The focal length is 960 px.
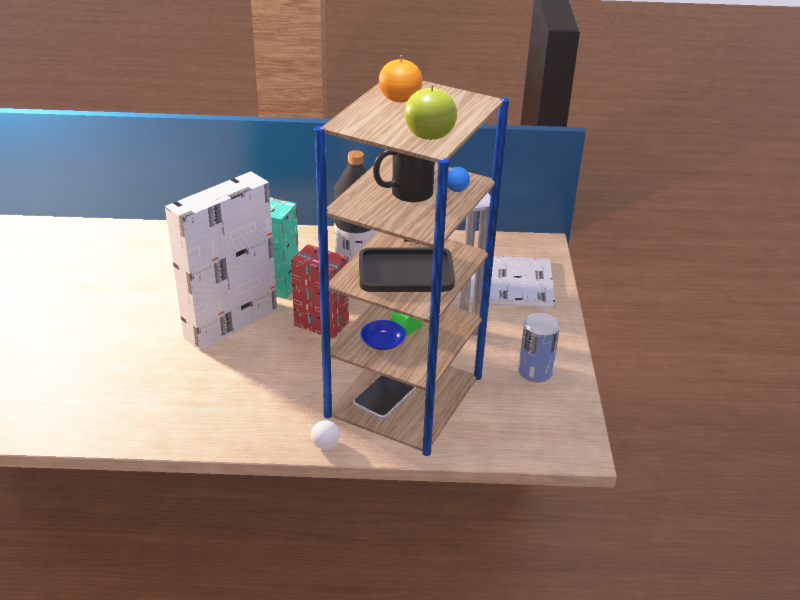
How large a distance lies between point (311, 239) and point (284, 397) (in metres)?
0.533

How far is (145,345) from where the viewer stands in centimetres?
188.8

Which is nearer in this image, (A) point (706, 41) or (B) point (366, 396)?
(B) point (366, 396)

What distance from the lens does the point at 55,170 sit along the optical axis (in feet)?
7.159

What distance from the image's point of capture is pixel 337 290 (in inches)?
61.45

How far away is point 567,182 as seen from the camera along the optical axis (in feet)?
7.116

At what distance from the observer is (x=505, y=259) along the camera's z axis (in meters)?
2.135

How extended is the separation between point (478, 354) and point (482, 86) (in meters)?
3.260

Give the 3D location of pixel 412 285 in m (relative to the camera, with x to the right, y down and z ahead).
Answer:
(0.020, -0.023, 1.554)

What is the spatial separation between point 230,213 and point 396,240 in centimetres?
32.3

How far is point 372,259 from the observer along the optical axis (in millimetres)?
1628

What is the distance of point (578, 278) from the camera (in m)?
3.503

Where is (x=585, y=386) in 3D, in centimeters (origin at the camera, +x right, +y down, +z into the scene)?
(35.1, 16.4, 182.2)

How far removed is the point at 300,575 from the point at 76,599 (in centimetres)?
54.6

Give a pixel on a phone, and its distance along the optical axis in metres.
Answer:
(383, 396), 1.765 metres

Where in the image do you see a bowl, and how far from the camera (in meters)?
[382,334], 1.691 meters

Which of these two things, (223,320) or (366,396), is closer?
(366,396)

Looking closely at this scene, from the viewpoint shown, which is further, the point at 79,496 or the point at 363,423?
the point at 79,496

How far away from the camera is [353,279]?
5.202ft
